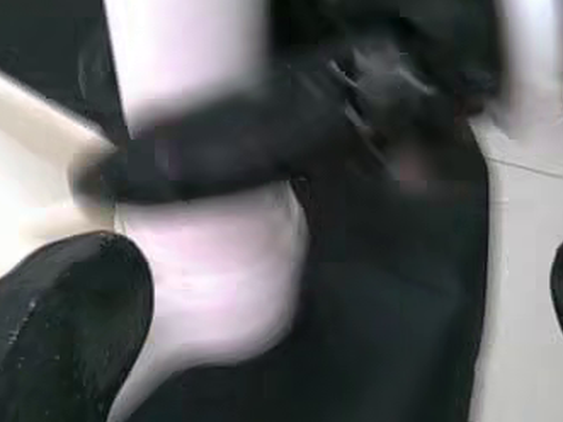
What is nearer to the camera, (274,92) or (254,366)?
(274,92)

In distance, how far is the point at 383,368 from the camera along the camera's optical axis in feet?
0.66

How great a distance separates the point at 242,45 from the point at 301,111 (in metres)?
0.02

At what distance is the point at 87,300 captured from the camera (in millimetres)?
79

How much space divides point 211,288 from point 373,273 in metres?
0.06

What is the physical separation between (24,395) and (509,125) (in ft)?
0.40

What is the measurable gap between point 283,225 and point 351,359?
0.144 feet

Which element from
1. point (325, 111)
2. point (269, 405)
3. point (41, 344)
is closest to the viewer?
point (41, 344)

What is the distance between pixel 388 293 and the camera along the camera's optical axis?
21.7 centimetres

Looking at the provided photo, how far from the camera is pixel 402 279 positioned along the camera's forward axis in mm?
221

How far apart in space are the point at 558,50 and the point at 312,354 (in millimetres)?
109

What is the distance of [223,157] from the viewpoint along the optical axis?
141 mm

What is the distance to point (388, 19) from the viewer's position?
0.14 m

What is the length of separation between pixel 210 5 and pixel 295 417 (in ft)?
0.36

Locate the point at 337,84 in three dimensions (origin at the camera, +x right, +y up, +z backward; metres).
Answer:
(0.011, 0.025, -0.139)

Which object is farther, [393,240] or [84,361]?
[393,240]

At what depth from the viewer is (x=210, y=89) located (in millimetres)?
149

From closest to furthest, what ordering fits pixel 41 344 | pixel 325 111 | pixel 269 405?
pixel 41 344, pixel 325 111, pixel 269 405

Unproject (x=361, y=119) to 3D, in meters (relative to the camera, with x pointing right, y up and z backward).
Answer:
(0.016, 0.018, -0.140)

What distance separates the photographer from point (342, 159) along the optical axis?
145 mm

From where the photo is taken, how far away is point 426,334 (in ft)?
0.68

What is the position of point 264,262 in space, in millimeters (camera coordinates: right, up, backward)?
(-5, -15, -196)

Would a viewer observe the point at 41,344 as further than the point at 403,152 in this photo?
No
